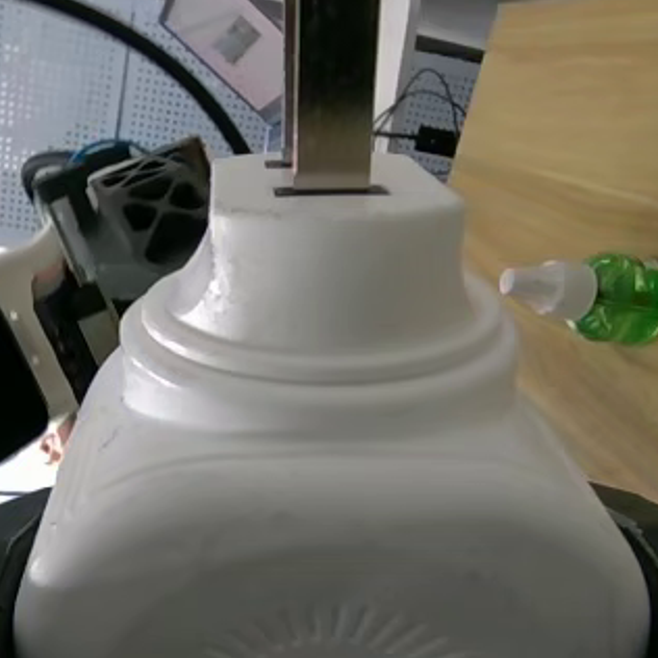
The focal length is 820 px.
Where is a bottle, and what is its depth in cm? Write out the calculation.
Position in the image: (613, 296)
Opposite edges: (581, 334), (591, 258)
Size in the image = sqrt((591 - 581)^2 + (334 - 258)^2) = 77 px
Actual size: about 4.0 cm
Distance = focal length * actual size / size in the image = 820 * 4.0 / 77 = 42.6 cm
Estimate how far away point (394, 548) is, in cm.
6.5
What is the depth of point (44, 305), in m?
0.22
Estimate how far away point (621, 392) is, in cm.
46.2
